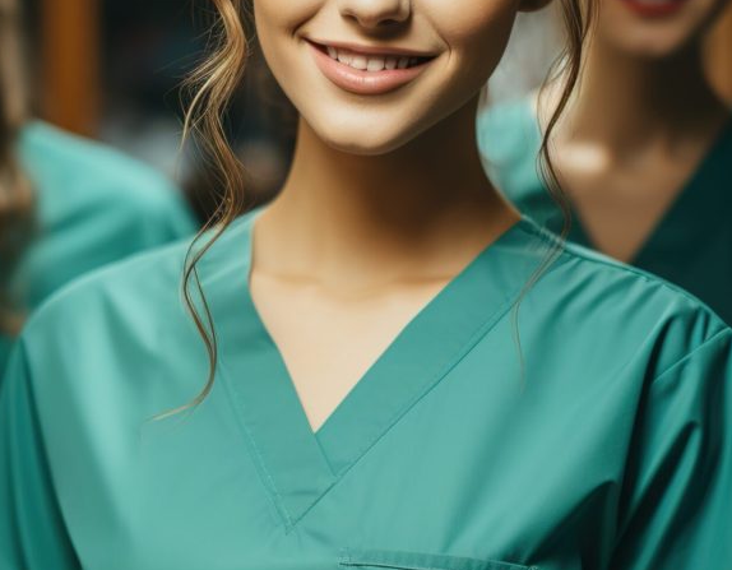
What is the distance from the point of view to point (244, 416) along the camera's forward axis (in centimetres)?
105

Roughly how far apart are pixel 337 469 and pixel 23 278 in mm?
606

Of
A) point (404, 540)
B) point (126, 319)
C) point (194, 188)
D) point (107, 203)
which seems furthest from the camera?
point (194, 188)

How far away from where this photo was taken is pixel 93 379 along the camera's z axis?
1.10 m

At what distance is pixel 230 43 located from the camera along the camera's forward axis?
102cm

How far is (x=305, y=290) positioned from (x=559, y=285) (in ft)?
0.60

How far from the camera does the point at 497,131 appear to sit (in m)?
1.49

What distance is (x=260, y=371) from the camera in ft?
3.49

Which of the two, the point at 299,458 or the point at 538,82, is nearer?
the point at 299,458

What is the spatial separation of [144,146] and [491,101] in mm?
1549

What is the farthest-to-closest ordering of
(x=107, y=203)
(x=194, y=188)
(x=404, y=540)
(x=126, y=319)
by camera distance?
1. (x=194, y=188)
2. (x=107, y=203)
3. (x=126, y=319)
4. (x=404, y=540)

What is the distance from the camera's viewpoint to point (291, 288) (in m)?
1.10

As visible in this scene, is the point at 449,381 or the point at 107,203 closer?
the point at 449,381

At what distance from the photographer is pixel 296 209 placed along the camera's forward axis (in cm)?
110

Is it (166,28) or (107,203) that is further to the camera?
(166,28)

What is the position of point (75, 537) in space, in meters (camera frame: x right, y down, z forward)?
(-0.20, 0.17, 1.04)

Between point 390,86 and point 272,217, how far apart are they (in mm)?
202

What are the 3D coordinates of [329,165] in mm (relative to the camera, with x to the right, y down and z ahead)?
(-25, -83, 1065)

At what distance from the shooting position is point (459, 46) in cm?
96

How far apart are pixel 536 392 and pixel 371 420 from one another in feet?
0.36

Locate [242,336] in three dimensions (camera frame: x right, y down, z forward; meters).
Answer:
(-0.09, 0.04, 1.09)

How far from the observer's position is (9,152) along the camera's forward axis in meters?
1.55

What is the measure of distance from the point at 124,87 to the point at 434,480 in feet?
6.71
